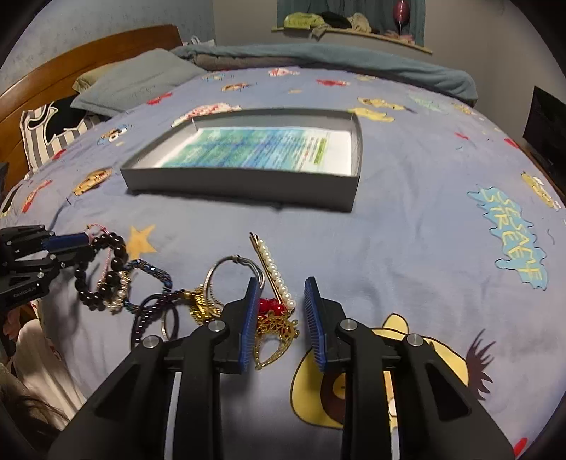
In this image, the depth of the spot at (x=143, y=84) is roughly 25.8 inches.
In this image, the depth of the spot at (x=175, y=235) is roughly 7.2 inches.
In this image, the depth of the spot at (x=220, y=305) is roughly 5.5 inches.
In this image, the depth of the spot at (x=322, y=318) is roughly 3.4 inches.
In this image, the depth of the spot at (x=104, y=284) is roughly 5.9 inches.
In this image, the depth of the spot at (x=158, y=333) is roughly 5.2 inches.
